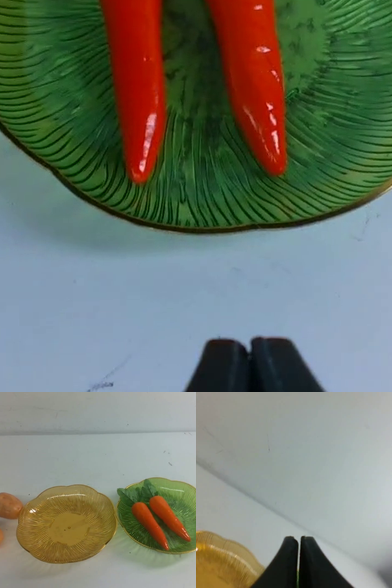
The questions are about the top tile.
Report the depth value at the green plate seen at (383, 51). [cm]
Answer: 38.3cm
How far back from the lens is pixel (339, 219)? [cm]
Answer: 36.4cm
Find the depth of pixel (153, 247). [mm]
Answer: 365mm
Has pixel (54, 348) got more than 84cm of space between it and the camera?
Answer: No
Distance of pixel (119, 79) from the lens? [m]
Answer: 0.359m
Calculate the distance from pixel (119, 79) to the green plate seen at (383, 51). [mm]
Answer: 135mm
